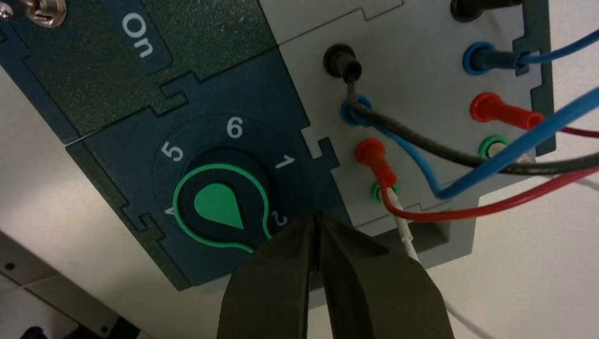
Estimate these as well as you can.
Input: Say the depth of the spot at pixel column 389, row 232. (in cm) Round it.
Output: 18 cm
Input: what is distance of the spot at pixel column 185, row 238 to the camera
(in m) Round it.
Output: 0.16 m
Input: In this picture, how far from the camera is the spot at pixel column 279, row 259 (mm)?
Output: 86 mm
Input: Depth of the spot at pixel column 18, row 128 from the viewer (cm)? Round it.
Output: 22 cm
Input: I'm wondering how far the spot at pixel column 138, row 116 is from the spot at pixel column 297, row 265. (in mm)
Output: 101 mm
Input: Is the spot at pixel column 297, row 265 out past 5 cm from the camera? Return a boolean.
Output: True
